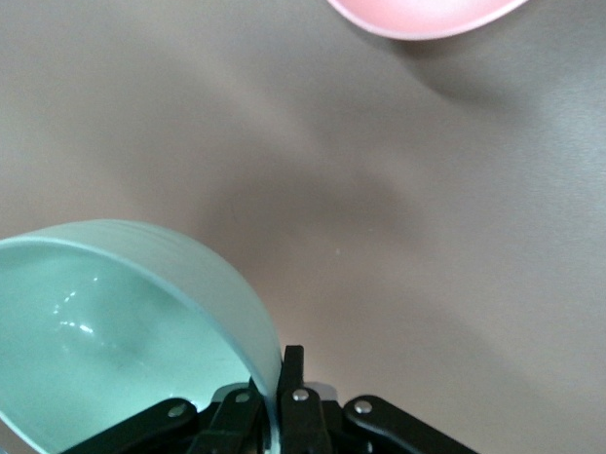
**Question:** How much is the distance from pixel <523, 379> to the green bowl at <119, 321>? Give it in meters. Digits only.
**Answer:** 0.237

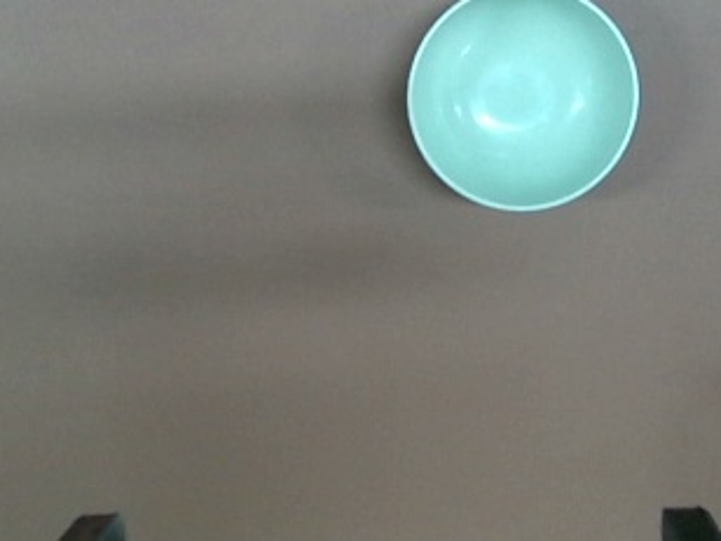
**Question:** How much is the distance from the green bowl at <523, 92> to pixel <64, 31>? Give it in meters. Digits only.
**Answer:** 0.296

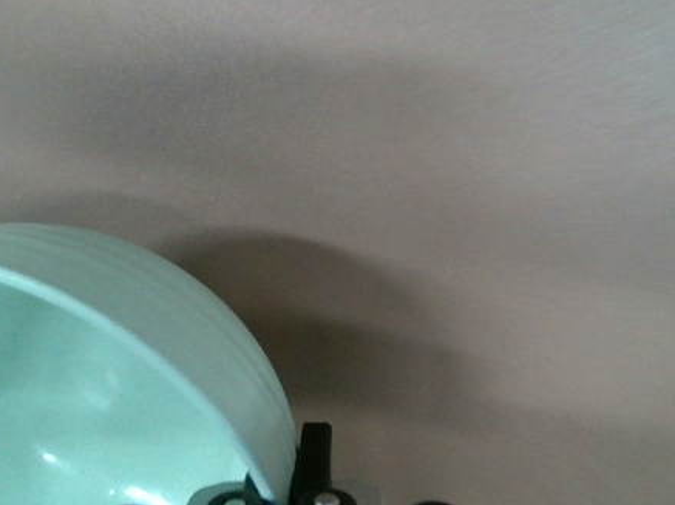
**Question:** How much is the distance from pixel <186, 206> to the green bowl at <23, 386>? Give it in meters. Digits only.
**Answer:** 0.072

